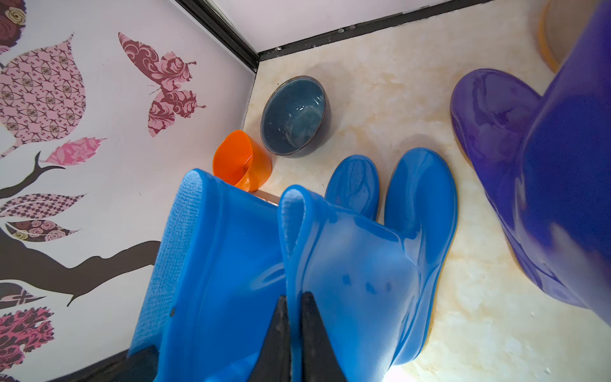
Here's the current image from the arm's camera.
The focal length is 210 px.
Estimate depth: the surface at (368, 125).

36.5 cm.

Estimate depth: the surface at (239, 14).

49.2 cm.

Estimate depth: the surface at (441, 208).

25.4 cm.

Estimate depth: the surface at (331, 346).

6.6 cm.

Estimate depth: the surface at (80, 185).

37.7 cm.

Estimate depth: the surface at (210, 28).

50.2 cm.

